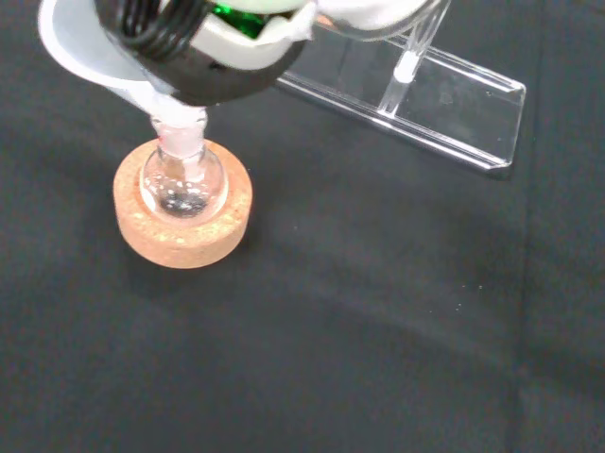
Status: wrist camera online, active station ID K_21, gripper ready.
Camera distance of the small round flask at (183, 180) in centimeters? Just the number.
31.6
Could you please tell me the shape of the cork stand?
It is a round ring.
Tell me how far into the scene the surface at (65, 375) sits, measured from the camera. In centimeters, please. Just the number.
29.6
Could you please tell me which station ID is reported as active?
The active station ID is K_21.
Estimate depth: the surface at (108, 169). In centimeters, please. Just the number.
36.4
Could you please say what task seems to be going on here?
Transferring something into a glass flask
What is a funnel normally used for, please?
Guiding liquids or powders into narrow openings
